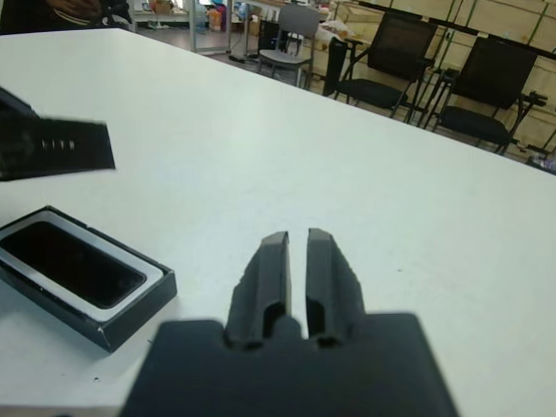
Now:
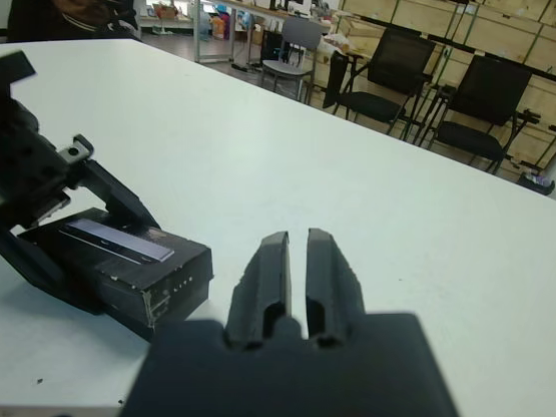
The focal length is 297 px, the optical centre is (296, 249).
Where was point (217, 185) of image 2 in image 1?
[215, 178]
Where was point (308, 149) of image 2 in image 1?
[310, 137]
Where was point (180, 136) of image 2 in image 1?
[175, 128]
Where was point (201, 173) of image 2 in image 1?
[198, 166]
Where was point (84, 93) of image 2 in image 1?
[74, 87]
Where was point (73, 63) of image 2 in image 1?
[63, 57]
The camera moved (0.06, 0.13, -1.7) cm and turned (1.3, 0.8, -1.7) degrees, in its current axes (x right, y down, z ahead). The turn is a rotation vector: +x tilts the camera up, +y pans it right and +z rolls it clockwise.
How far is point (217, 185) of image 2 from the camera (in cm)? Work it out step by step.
In image 1: (215, 178)
Lens distortion: small
Corrected for the turn = (215, 178) rotated by (-1.3, -0.8, 1.7) degrees = (213, 182)
Parallax in x = 213 - 217 = -4 px, too small to triangulate
Depth ≈ 27.6 cm
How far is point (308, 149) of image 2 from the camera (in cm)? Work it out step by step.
In image 1: (310, 137)
Lens distortion: small
Corrected for the turn = (310, 137) rotated by (-1.3, -0.8, 1.7) degrees = (309, 145)
Parallax in y = 145 - 149 = -4 px, too small to triangulate
Depth ≈ 37.7 cm
